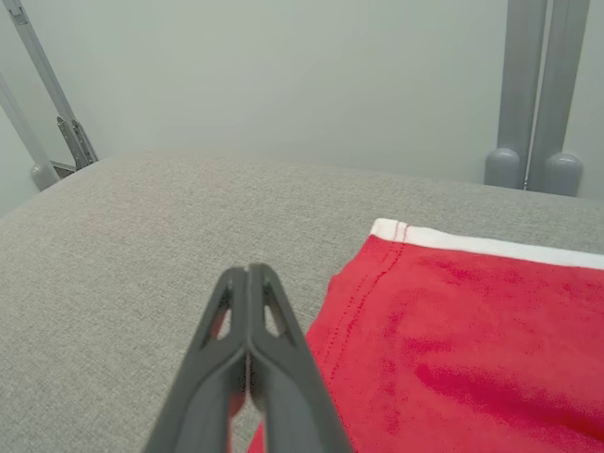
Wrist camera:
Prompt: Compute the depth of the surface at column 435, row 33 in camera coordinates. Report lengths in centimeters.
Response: 58.2 centimetres

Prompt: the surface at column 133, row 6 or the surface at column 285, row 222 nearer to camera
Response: the surface at column 285, row 222

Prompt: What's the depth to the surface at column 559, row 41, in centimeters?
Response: 52.5 centimetres

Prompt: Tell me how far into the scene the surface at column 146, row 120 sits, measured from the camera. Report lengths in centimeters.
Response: 97.9 centimetres

